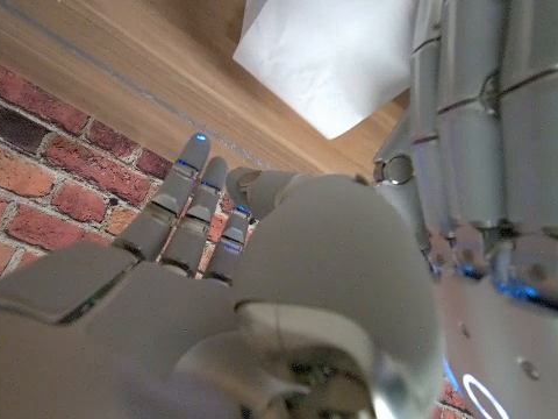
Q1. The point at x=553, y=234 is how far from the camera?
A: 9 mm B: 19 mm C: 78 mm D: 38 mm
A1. C

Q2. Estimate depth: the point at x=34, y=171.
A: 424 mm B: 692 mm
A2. A

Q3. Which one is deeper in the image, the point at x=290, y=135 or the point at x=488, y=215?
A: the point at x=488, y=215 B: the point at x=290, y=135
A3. B

